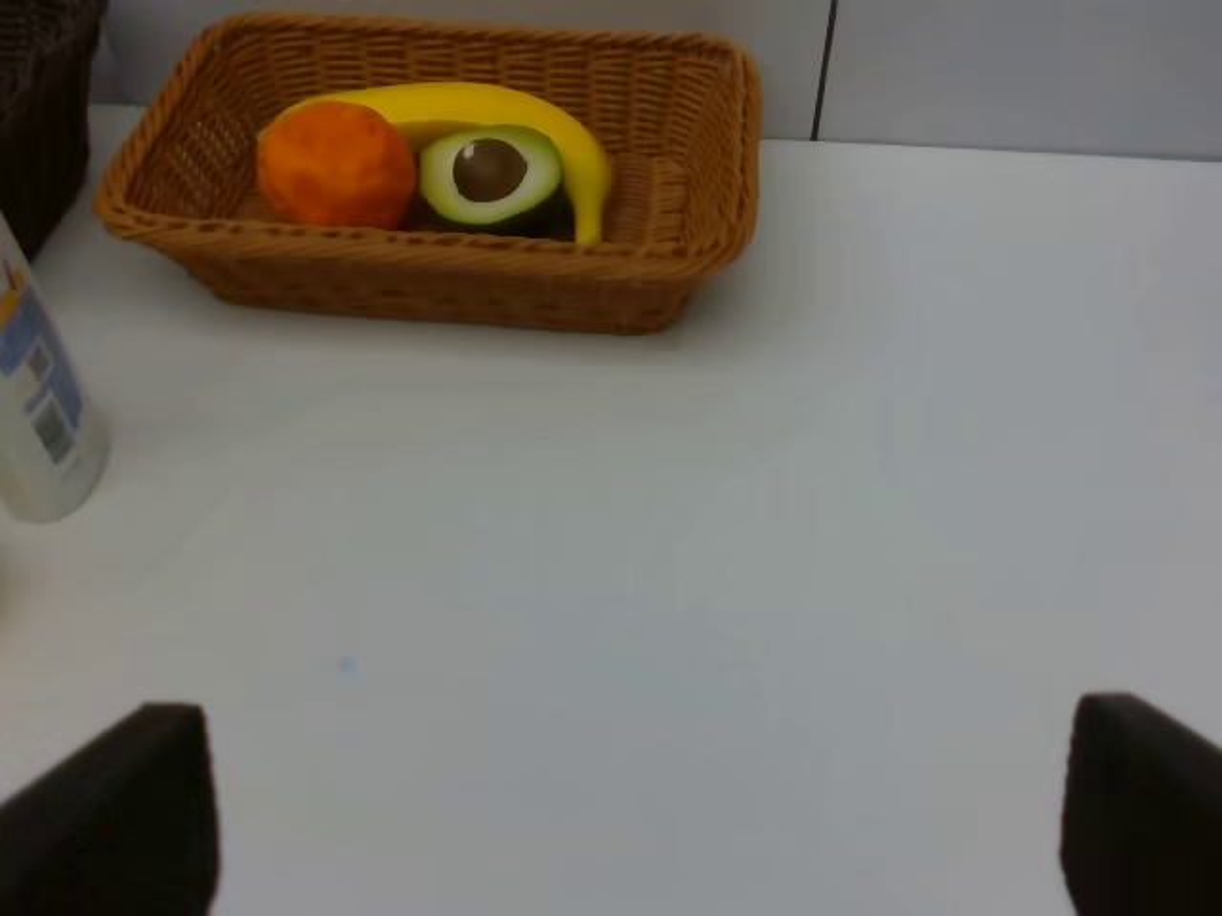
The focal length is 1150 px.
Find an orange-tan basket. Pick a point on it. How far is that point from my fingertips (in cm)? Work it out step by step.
Where the fingertips would meet: pixel (652, 761), depth ≈ 12.0 cm
Orange-tan basket: pixel (669, 229), depth ≈ 61.4 cm
Forward = object depth − fingertip depth = 61.4 − 12.0 = 49.4 cm
Right of the fingertips ≈ 2.8 cm
Down from the fingertips ≈ -15.7 cm
Total distance = √(forward² + right² + down²) = √(49.4² + 2.8² + (-15.7)²) = 51.9 cm
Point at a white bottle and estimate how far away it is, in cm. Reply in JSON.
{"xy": [41, 413], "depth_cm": 45.2}
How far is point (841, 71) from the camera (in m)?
0.65
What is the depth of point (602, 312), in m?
0.54
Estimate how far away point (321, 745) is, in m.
0.41
